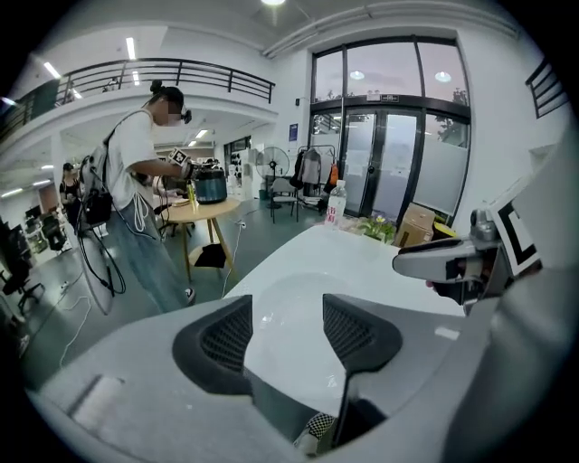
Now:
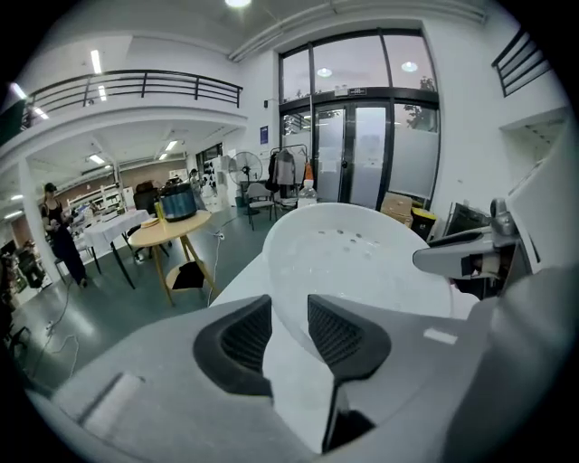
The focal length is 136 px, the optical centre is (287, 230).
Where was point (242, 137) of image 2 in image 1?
[271, 133]
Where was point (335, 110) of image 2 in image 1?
[365, 114]
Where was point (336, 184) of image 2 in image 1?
[361, 189]
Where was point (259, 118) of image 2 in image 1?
[289, 116]
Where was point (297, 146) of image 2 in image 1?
[325, 147]
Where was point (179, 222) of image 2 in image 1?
[209, 205]
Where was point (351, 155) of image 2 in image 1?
[379, 161]
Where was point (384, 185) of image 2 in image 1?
[408, 196]
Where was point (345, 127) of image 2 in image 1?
[374, 132]
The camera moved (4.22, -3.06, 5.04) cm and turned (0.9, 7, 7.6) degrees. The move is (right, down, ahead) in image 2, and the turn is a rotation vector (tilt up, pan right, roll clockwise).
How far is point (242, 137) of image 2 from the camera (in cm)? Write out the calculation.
Match in image 1: (271, 133)
Lens distortion: too large to triangulate
Depth by eye ≈ 345.9 cm
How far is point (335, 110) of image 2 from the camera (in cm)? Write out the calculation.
Match in image 1: (365, 114)
Lens distortion: too large to triangulate
Depth by eye ≈ 220.5 cm
